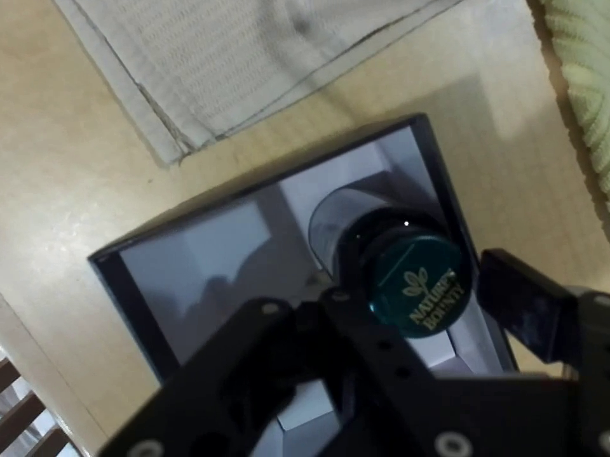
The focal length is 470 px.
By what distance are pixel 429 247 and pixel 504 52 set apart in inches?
6.25

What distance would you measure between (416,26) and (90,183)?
0.193 m

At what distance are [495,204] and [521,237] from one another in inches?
1.08

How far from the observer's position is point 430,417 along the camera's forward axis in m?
0.074

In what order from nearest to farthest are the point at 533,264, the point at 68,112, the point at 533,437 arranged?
the point at 533,437, the point at 68,112, the point at 533,264

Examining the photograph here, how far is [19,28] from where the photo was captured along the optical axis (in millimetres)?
244

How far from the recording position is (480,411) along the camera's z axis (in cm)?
8.5

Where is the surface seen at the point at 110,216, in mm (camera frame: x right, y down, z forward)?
(-105, -7, 263)

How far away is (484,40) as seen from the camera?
25.2 centimetres

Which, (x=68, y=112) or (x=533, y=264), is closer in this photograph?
(x=68, y=112)

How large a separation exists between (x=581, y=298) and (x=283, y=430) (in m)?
0.220

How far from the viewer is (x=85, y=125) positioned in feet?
0.831

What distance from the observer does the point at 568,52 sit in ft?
0.803

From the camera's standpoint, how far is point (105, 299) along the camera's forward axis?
27.1cm

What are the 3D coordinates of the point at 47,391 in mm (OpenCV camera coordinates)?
(-147, 95, 281)

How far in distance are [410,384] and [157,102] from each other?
0.208 metres

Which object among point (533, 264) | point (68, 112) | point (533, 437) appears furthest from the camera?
point (533, 264)

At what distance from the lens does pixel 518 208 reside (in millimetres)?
270

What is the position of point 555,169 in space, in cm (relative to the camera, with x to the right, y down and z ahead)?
(14.9, -3.5, 26.6)

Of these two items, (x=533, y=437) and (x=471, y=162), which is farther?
(x=471, y=162)

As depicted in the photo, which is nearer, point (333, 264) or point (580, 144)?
point (333, 264)

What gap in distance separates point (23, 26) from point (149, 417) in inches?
9.26

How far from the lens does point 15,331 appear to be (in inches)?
10.78
